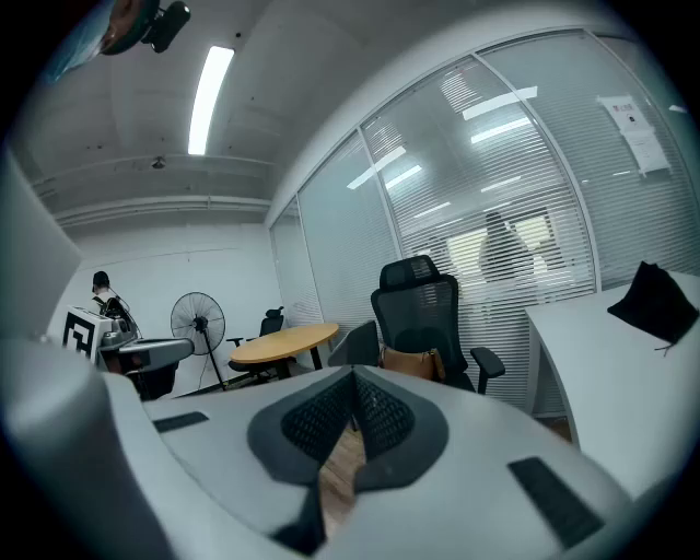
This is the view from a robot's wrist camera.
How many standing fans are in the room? There is one standing fan.
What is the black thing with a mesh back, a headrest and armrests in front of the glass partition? An office chair
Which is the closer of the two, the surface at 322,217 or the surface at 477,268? Pretty sure it's the surface at 477,268.
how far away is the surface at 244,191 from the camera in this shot Roughly 8 ft.
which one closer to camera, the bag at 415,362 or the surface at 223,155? The bag at 415,362, I think.
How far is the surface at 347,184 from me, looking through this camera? Looks like 4 ft.
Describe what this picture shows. A wide-angle view past a gripper's fingers shows an office with furniture, some equipment on the left, and a glass partition with blinds.
